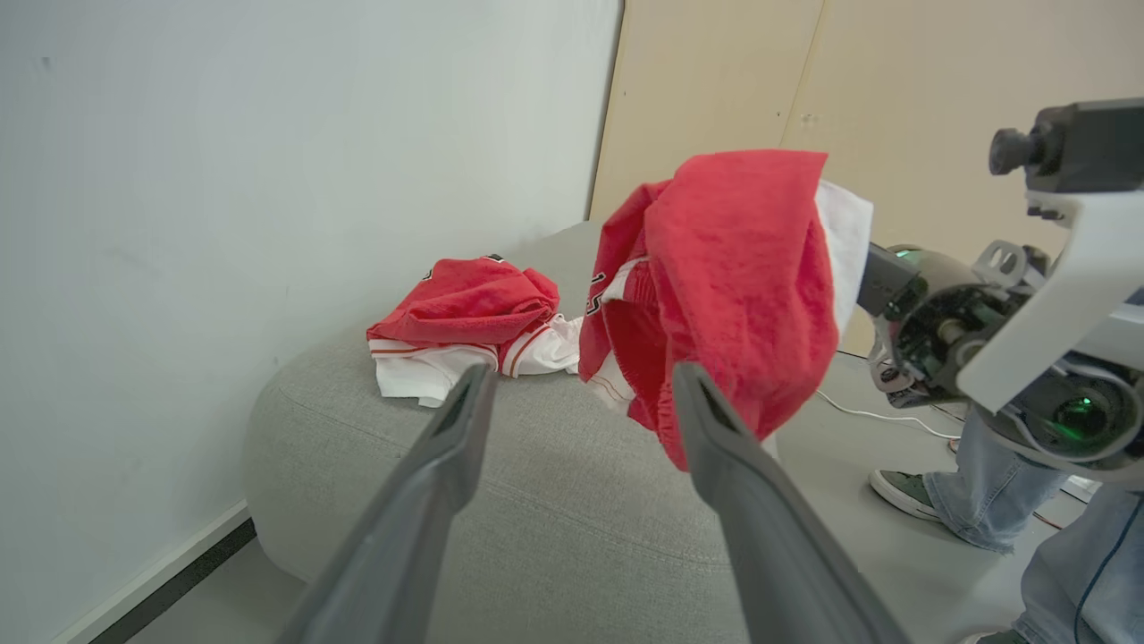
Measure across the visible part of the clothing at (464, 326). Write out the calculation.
Physical span ≈ 19.3 cm
Edge pixels: (370, 350), (557, 303)
Span in the image = √((557 − 370)² + (350 − 303)²) = 193 px
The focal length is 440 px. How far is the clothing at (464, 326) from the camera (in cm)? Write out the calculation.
Depth = focal length × physical span / span in the image = 440 × 19.3 / 193 = 44.0 cm
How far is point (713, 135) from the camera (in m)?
1.389
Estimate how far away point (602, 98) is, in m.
1.454
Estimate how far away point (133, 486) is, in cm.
44.8
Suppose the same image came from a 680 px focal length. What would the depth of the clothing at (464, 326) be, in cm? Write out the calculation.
Depth = focal length × physical span / span in the image = 680 × 19.3 / 193 = 68.0 cm
